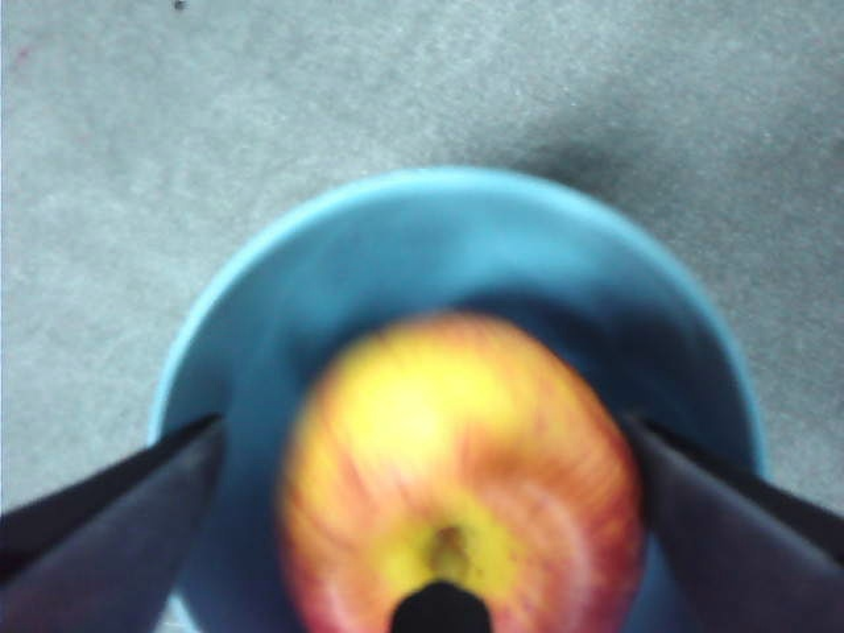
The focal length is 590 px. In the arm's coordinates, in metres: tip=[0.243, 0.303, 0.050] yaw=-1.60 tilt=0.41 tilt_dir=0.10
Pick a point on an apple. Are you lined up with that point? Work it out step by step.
Apple: pixel (452, 455)
Spot straight below the gripper: (431, 429)
Error right in the image: about 0.005 m
Error up in the image: about 0.000 m
Image right, in the arm's axes = (cos(yaw), sin(yaw)) = (cos(-1.60), sin(-1.60)) = (-0.029, -1.000)
Image up, in the arm's axes = (-sin(yaw), cos(yaw)) = (1.000, -0.029)
Move = error right * image right + error up * image up = 0.005 * (-0.029, -1.000) + 0.000 * (1.000, -0.029) = (0.000, -0.005) m
New position = tip + move = (0.243, 0.303) + (0.000, -0.005) = (0.243, 0.298) m
Distance to move = sqrt(0.000^2 + (-0.005)^2) = 0.005 m
Lined up (within 0.02 m)? 0.005 < 0.02, so yes
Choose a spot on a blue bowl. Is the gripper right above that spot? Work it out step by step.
Blue bowl: pixel (388, 247)
Spot straight below the gripper: (431, 429)
Error right in the image: about -0.011 m
Error up in the image: about 0.043 m
Image right, in the arm's axes = (cos(yaw), sin(yaw)) = (cos(-1.60), sin(-1.60)) = (-0.029, -1.000)
Image up, in the arm's axes = (-sin(yaw), cos(yaw)) = (1.000, -0.029)
Move = error right * image right + error up * image up = -0.011 * (-0.029, -1.000) + 0.043 * (1.000, -0.029) = (0.043, 0.010) m
New position = tip + move = (0.243, 0.303) + (0.043, 0.010) = (0.286, 0.313) m
Distance to move = sqrt(0.043^2 + 0.010^2) = 0.044 m
Lined up (within 0.02 m)? 0.044 >= 0.02, so no
